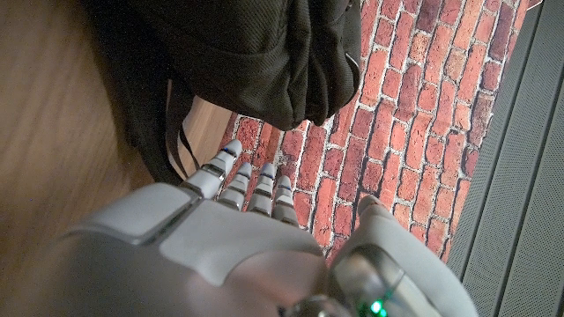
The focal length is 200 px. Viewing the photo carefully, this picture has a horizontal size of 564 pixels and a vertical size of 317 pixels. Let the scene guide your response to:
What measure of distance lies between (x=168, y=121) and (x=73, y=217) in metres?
0.11

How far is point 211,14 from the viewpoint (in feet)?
0.32

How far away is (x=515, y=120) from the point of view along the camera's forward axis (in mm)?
1273

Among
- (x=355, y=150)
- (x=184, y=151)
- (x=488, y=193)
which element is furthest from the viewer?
(x=488, y=193)

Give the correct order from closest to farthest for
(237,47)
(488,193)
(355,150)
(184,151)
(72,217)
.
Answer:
1. (237,47)
2. (72,217)
3. (184,151)
4. (355,150)
5. (488,193)

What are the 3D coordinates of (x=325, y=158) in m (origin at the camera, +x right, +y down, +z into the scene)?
(0.124, -0.018, 0.605)

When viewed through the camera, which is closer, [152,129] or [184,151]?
[152,129]

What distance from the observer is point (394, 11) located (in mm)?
654

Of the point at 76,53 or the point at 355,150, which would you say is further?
the point at 355,150

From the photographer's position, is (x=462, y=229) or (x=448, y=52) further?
(x=462, y=229)

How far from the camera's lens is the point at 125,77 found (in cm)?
14.5

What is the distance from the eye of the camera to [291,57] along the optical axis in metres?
0.14

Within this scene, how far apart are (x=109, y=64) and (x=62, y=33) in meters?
0.03

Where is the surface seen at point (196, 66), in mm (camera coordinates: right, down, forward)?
(-64, -65, 140)

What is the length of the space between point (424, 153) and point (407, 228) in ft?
0.78

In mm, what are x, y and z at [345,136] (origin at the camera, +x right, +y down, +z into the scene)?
(192, -83, 622)

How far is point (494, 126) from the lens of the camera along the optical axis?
134.2 cm

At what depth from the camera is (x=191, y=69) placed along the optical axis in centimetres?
15.0

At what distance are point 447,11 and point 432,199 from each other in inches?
23.26

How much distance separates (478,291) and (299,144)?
1407 mm

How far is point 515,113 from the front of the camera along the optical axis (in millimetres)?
1283

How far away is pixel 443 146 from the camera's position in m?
0.67

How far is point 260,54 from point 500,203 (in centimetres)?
171.3
